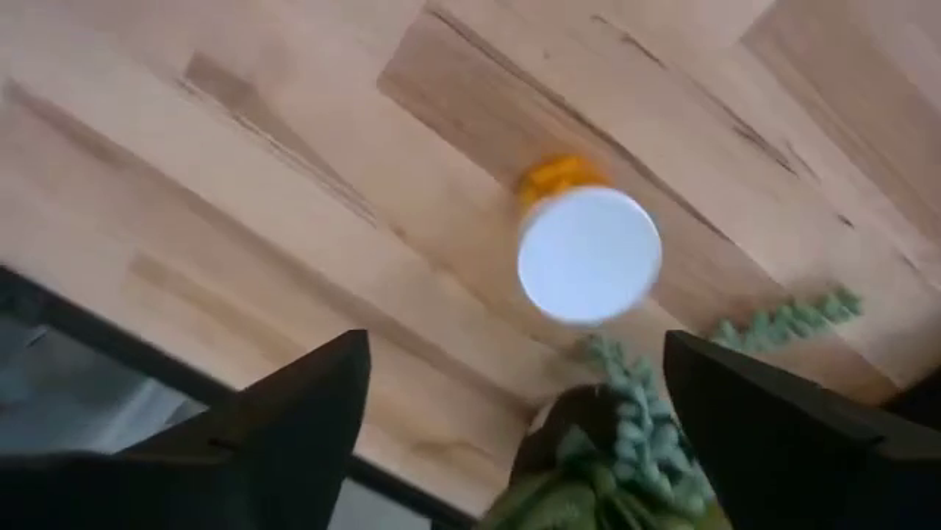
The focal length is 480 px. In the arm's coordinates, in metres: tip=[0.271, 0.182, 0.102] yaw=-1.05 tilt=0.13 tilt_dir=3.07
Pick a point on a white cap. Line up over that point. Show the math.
White cap: at (587, 246)
Going straight down, the gripper lands at: (524, 260)
Error right in the image ≈ 0.019 m
Error up in the image ≈ 0.005 m
Image right, in the arm's axes = (cos(yaw), sin(yaw)) = (cos(-1.05), sin(-1.05)) = (0.498, -0.867)
Image up, in the arm's axes = (-sin(yaw), cos(yaw)) = (0.867, 0.498)
Move = error right × image right + error up × image up = 0.019 × (0.498, -0.867) + 0.005 × (0.867, 0.498) = (0.014, -0.014) m
Goal = tip + move = (0.271, 0.182) + (0.014, -0.014) = (0.285, 0.168) m
Distance to move = √(0.014² + (-0.014)²) = 0.01980 m
Lined up before moving (within 0.02 m)? 0.01980 < 0.02, so yes
